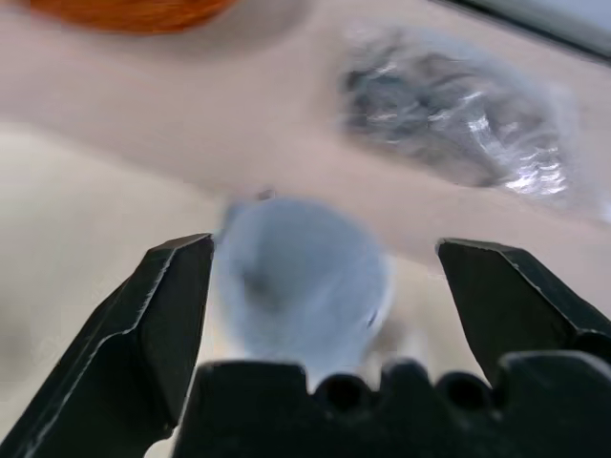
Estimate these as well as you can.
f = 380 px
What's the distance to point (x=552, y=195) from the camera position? About 11.2 inches
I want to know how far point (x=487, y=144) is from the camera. About 10.4 inches
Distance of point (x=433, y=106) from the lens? About 10.1 inches
